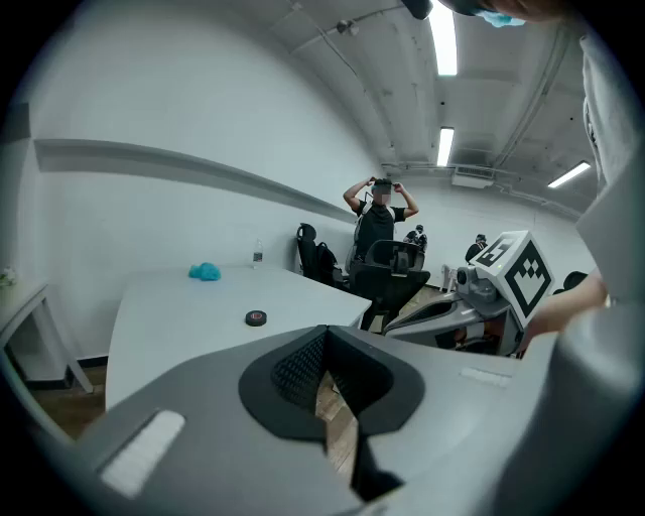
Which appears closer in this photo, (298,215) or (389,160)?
(298,215)

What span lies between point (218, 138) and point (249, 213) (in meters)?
0.63

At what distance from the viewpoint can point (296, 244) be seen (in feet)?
5.73

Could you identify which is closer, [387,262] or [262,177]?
[387,262]

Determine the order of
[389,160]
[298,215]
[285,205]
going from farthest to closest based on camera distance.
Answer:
[389,160], [298,215], [285,205]

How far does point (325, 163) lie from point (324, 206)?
1.847 feet

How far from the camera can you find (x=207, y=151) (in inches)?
27.93

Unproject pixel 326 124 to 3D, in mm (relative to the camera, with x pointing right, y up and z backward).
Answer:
(1, 1643, -1541)

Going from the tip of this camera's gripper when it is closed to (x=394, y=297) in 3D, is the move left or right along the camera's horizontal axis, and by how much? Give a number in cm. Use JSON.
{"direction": "right", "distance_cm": 43.8}

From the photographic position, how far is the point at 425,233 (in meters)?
3.49

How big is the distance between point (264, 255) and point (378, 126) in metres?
2.66

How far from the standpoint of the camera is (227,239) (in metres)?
1.08

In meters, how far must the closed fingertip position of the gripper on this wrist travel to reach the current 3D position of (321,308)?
0.56

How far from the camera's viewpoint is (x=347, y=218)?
2.64 meters

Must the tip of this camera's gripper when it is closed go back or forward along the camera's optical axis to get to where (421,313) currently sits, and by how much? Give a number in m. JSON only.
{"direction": "forward", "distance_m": 0.062}

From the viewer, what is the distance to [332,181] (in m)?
1.86

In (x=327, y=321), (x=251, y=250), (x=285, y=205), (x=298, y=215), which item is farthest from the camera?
(x=298, y=215)

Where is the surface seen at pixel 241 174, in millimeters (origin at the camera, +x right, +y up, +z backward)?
(-679, 654, -1043)

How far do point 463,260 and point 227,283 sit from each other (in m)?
4.60

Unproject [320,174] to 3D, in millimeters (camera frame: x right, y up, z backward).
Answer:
(-58, 958, -1661)

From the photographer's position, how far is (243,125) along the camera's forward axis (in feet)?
2.75

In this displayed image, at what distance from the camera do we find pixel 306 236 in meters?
1.47

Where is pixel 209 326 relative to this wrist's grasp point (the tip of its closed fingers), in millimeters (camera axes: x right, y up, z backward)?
(-377, -169, -275)

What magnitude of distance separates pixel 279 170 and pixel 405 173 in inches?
149.62

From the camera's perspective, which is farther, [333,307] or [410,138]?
[410,138]

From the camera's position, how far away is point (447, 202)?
3162 mm

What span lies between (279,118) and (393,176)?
12.265ft
